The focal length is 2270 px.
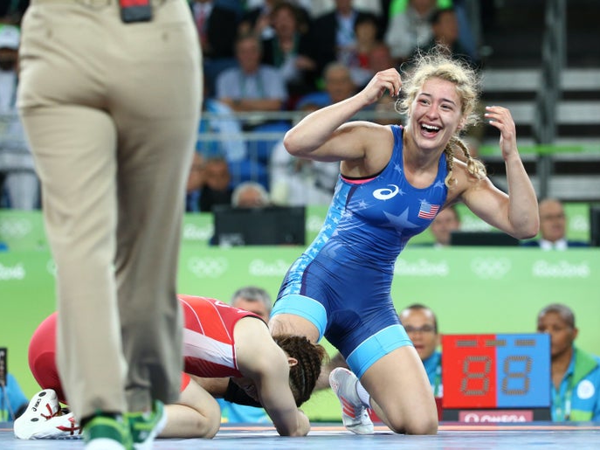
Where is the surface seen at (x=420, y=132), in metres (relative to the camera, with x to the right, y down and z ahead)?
(0.50, -0.39, 9.43)

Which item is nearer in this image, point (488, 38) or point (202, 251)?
point (202, 251)

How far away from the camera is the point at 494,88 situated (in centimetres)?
2546

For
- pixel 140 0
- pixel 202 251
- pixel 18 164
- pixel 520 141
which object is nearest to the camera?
pixel 140 0

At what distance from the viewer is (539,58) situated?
26.5m

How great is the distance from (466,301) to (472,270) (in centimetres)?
24

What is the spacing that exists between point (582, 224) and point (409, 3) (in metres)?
4.74

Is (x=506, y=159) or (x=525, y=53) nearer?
(x=506, y=159)

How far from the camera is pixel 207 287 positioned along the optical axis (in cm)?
1476

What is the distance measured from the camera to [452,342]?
11.7 meters

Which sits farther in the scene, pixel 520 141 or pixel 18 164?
pixel 520 141

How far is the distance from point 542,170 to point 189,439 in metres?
13.4

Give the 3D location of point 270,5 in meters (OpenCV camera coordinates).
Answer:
(-0.31, -2.30, 23.73)

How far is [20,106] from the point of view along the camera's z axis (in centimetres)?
505

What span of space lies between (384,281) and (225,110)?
11.5m

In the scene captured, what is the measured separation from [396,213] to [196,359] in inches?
54.4

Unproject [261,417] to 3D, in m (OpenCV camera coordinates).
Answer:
(-0.23, 1.13, 13.31)

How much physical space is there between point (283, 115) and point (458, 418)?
7.89 m

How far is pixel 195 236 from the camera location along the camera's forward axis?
17811 millimetres

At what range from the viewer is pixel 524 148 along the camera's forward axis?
67.7 ft

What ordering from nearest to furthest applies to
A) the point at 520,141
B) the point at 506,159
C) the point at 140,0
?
the point at 140,0, the point at 506,159, the point at 520,141

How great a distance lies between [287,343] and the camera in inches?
350

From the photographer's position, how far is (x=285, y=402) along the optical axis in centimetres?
847
